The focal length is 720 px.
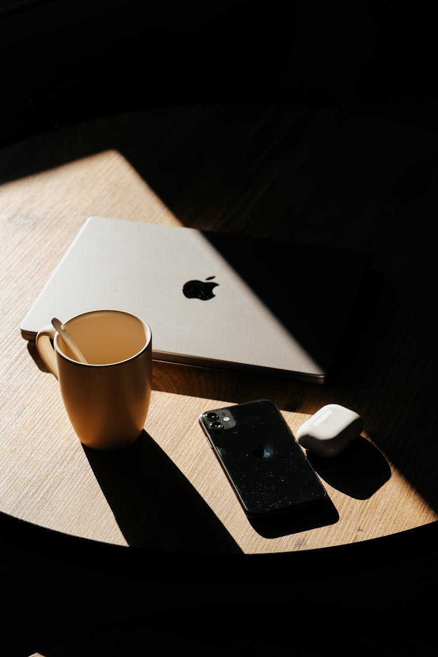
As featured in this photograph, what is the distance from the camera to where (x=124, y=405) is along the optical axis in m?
0.77

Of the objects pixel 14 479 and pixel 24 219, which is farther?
pixel 24 219

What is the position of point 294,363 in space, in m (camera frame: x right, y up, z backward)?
(0.09, -0.04, -0.90)

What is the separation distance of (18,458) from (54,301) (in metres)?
0.26

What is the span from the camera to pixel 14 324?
0.99 metres

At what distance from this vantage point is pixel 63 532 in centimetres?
73

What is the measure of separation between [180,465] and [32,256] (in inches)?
18.8

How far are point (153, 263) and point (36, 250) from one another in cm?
20

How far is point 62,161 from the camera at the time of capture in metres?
1.36

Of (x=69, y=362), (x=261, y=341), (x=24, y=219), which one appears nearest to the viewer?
(x=69, y=362)

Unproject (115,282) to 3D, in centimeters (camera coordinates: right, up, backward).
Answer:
(-15, 7, -104)

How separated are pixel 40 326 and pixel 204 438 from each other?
282mm

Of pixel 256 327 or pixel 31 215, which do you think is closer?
pixel 256 327

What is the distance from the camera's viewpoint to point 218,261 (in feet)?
3.47

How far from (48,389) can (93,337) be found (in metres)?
0.14

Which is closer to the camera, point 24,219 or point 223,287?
point 223,287

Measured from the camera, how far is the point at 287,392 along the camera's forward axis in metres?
0.90

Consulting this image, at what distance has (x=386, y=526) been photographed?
73 centimetres

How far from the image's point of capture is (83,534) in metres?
0.72

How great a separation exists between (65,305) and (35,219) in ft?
0.91

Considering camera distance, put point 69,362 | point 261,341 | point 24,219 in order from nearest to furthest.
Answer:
point 69,362, point 261,341, point 24,219

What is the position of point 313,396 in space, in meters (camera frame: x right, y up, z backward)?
(0.12, -0.08, -0.89)

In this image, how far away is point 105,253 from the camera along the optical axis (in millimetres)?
1087
